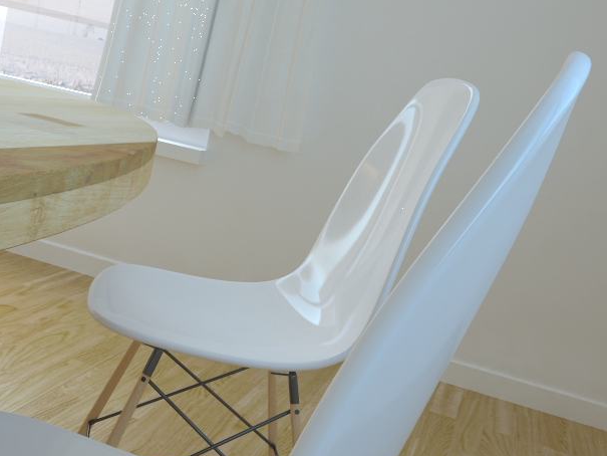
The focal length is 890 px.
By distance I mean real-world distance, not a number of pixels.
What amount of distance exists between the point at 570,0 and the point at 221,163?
122cm

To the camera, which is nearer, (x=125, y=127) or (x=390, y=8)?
(x=125, y=127)

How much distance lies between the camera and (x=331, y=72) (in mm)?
2907

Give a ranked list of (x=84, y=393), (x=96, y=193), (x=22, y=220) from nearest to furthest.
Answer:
(x=22, y=220), (x=96, y=193), (x=84, y=393)

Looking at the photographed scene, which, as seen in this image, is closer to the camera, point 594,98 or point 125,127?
point 125,127

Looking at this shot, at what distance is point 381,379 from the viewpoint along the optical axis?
1.37 ft

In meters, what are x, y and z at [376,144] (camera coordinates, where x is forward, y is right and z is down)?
(1.55, 0.13, -0.15)

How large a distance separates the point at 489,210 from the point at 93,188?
0.60 meters

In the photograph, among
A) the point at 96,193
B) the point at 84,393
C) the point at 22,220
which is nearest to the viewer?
the point at 22,220

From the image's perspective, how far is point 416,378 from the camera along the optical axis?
461 mm

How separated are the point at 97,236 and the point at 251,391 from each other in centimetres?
104

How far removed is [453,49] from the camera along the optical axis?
281 cm

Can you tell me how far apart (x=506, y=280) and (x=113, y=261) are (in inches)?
53.1

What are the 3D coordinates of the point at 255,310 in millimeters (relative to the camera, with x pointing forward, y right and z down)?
(1516, -83, 140)

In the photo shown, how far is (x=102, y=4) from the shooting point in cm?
318

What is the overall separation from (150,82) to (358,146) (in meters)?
0.72

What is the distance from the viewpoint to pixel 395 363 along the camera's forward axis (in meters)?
0.42

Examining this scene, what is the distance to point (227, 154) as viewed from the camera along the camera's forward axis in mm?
3027

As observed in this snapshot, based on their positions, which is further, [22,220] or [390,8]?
[390,8]

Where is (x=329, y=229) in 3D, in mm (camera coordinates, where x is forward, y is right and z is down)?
(1588, 45, 2)

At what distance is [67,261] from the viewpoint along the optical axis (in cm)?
322

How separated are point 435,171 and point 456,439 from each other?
4.55 ft

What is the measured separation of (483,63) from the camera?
9.16 ft
